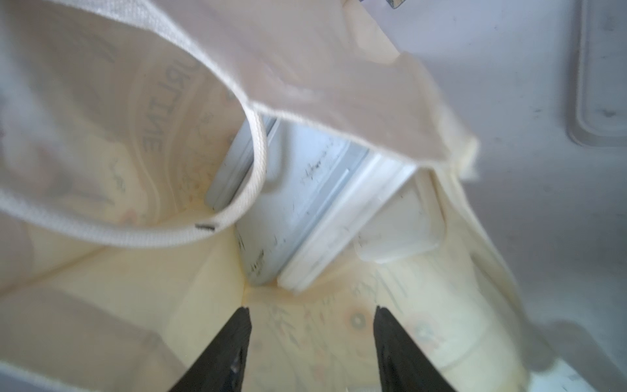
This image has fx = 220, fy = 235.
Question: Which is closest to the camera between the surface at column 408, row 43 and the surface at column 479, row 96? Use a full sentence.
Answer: In the depth comparison of the surface at column 408, row 43 and the surface at column 479, row 96, the closer one is the surface at column 479, row 96.

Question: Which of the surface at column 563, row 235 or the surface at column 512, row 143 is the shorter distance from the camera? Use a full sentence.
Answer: Of the two, the surface at column 563, row 235 and the surface at column 512, row 143, the one nearest the camera is the surface at column 563, row 235.

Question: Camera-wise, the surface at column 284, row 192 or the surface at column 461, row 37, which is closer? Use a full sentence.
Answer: Between the surface at column 284, row 192 and the surface at column 461, row 37, the one more in the foreground is the surface at column 284, row 192.

